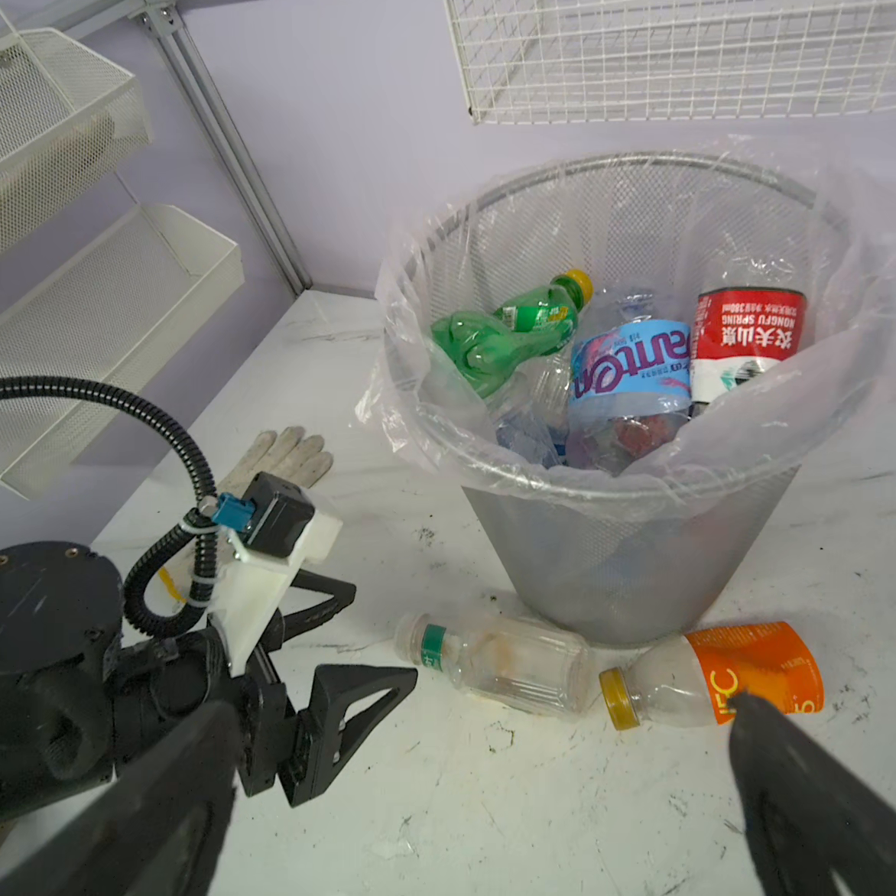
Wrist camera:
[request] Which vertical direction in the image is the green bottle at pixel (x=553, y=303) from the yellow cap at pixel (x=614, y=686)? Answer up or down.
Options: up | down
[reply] up
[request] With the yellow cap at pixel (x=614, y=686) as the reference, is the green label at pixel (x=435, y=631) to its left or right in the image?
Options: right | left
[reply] left
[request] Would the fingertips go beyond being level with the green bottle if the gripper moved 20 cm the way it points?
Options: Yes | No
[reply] No
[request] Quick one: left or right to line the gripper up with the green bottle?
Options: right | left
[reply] right
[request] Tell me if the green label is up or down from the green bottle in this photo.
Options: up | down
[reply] down
